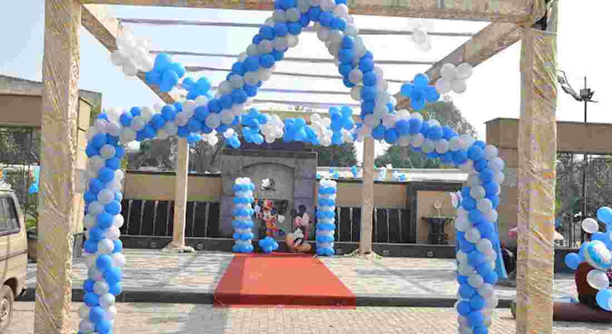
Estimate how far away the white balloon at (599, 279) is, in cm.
699.6
